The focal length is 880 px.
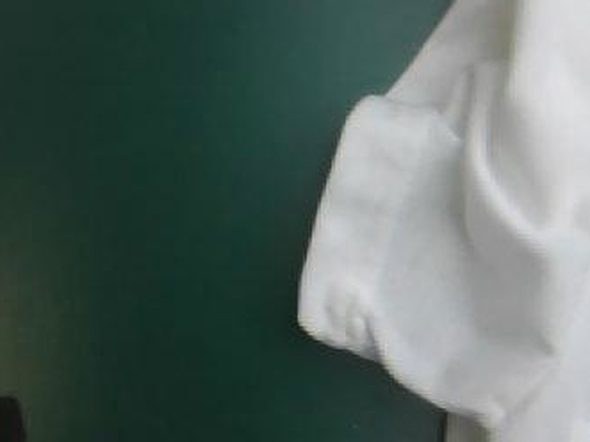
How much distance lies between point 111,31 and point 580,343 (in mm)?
167

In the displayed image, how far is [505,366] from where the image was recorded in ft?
0.787

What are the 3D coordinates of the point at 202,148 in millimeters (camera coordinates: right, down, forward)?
(-28, -22, 267)

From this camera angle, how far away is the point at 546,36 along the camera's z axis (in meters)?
0.223

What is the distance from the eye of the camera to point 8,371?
26.5 cm

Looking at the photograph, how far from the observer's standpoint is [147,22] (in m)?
0.269

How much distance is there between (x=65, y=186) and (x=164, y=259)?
3.7 centimetres

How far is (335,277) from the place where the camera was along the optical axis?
0.240 meters

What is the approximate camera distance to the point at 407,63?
0.869ft

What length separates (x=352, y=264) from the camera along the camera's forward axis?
0.787ft

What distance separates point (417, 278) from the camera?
24.0cm

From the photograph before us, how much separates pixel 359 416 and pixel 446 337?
0.132ft

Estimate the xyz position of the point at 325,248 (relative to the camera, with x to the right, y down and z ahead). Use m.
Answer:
(0.008, 0.008, 0.240)

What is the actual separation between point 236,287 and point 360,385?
0.047m

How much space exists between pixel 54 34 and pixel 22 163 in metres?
0.040

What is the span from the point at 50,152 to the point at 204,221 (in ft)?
0.167

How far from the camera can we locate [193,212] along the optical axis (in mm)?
265

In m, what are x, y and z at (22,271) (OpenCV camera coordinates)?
(-0.082, 0.015, 0.266)
